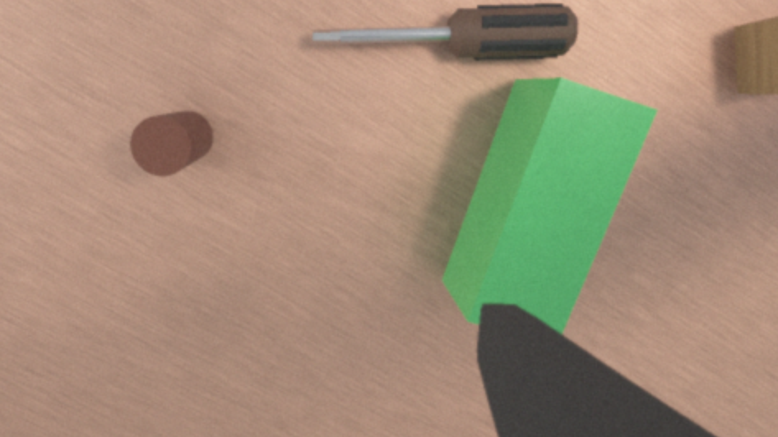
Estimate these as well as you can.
[request] Work out how far the gripper fingertips are from the screwdriver. A rough figure will do.
[reply] roughly 15 cm
[request] How far ahead along the tool axis is the cylinder from the TCP? A rough figure will do.
[reply] roughly 9 cm
[request] Sideways adjustment for the cylinder? A rough figure will do.
[reply] left 3 cm
[request] I need the distance from the fingertips to the block near (545, 197). A rough figure will do.
[reply] roughly 13 cm
